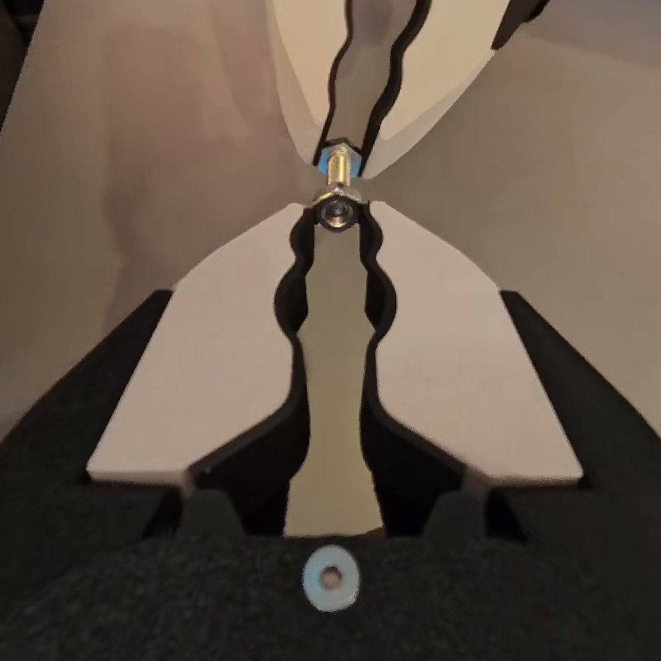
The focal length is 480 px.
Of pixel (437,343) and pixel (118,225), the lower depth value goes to pixel (437,343).
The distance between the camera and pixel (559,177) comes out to 10.5 inches.
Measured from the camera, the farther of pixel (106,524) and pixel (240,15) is pixel (240,15).
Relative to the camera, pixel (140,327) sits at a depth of 3.4 inches.
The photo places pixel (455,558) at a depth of 2.2 inches.
